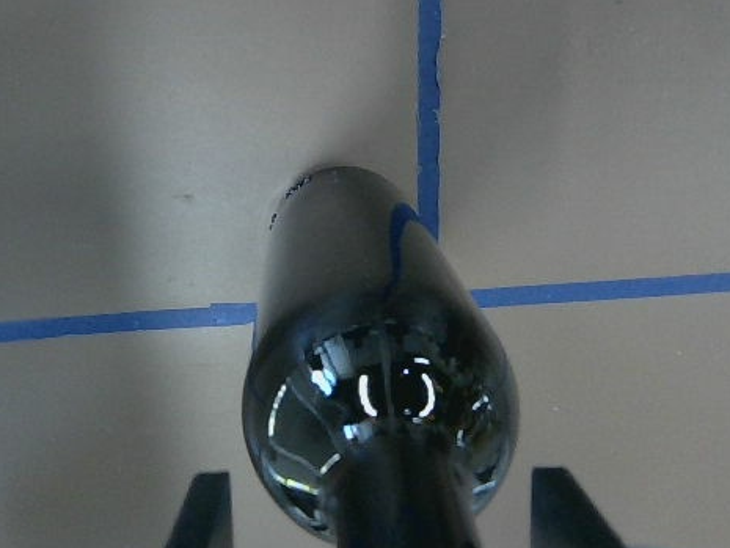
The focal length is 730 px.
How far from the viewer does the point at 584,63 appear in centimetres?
31.2

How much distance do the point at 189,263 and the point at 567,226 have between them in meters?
0.175

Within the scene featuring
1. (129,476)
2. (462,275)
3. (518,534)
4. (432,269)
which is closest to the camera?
(432,269)

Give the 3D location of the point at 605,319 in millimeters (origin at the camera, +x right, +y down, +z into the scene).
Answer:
(116, 22, 359)

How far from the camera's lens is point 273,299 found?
8.53 inches

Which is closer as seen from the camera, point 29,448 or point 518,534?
point 29,448

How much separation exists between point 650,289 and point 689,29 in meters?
0.121

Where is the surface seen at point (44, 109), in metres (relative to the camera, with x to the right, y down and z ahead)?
(-0.135, -0.069, 0.297)

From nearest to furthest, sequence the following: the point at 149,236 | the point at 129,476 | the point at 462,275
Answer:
the point at 149,236
the point at 462,275
the point at 129,476

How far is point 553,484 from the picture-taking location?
0.148 meters

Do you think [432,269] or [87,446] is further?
[87,446]

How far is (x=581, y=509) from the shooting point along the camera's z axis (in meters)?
0.137

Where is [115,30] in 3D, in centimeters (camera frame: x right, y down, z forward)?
(-10.2, -10.0, 28.8)

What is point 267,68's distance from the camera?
30.0cm

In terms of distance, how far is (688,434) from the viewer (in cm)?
38.9

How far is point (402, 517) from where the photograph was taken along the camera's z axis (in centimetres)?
14.5

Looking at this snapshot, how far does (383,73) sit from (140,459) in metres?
0.223

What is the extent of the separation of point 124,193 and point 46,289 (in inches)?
2.36

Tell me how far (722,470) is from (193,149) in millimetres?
320

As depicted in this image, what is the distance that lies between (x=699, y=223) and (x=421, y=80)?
0.149 m

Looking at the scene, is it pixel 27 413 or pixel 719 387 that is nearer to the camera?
pixel 27 413

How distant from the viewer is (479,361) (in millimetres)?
183

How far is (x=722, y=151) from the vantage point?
13.10 inches
